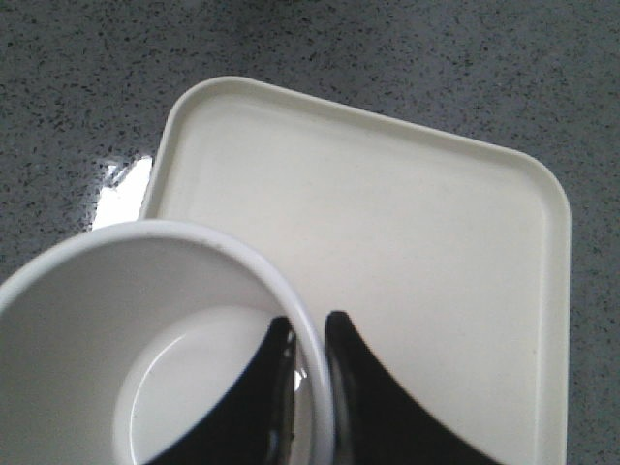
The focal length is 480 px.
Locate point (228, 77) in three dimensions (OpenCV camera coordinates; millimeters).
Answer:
(-41, -74, 249)

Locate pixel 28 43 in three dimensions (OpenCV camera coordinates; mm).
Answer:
(-143, -92, 247)

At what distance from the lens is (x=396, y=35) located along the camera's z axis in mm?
293

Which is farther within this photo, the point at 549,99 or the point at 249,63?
the point at 549,99

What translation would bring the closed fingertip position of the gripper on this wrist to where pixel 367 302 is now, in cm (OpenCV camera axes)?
(2.8, 1.0, 12.9)

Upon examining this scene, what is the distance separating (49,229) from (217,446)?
7.75 inches

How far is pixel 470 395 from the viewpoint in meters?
0.243

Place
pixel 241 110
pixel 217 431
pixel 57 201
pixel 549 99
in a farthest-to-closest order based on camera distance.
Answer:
1. pixel 549 99
2. pixel 241 110
3. pixel 57 201
4. pixel 217 431

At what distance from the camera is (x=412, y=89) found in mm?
285

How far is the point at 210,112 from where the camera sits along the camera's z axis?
0.254 m

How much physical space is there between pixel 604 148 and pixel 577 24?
89 mm

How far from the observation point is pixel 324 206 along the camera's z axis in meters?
0.254

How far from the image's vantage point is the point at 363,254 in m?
0.252

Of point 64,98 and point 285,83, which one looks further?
point 285,83

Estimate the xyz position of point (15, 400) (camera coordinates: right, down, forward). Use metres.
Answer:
(-0.073, 0.045, 0.120)

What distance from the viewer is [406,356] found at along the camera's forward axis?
242mm

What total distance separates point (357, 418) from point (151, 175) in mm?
189

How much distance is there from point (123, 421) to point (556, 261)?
0.230 meters

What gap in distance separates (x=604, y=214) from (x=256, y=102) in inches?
8.52

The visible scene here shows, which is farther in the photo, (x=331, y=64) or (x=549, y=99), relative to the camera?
(x=549, y=99)

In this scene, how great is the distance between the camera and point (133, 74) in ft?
0.835

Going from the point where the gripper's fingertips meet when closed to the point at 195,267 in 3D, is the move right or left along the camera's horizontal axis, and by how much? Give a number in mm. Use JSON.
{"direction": "left", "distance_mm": 35}

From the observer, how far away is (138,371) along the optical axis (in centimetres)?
15.5

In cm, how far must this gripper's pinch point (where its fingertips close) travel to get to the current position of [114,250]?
5.8

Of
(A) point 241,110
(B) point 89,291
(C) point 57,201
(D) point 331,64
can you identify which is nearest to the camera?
(B) point 89,291

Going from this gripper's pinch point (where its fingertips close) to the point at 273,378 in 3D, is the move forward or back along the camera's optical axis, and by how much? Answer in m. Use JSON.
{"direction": "back", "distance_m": 0.032}

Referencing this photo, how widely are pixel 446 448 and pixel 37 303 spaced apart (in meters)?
0.103
